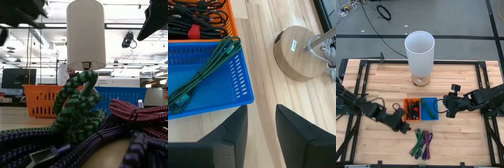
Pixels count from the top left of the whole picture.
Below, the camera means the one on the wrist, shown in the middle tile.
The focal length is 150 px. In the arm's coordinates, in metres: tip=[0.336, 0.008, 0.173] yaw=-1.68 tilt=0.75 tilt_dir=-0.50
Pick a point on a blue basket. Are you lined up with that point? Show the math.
Blue basket: pixel (170, 74)
Where the gripper would land if it went straight down: (220, 125)
Error right in the picture ≈ -0.095 m
Error up in the picture ≈ 0.086 m
Picture right, in the arm's axes = (cos(yaw), sin(yaw)) = (cos(-1.68), sin(-1.68)) = (-0.109, -0.994)
Picture up, in the arm's axes = (-sin(yaw), cos(yaw)) = (0.994, -0.109)
Move = error right * picture right + error up * picture up = -0.095 * (-0.109, -0.994) + 0.086 * (0.994, -0.109) = (0.096, 0.085) m
New position = tip + move = (0.336, 0.008) + (0.096, 0.085) = (0.432, 0.093) m
Distance to move = sqrt(0.096^2 + 0.085^2) = 0.128 m
Lined up (within 0.02 m)? 0.128 >= 0.02, so no
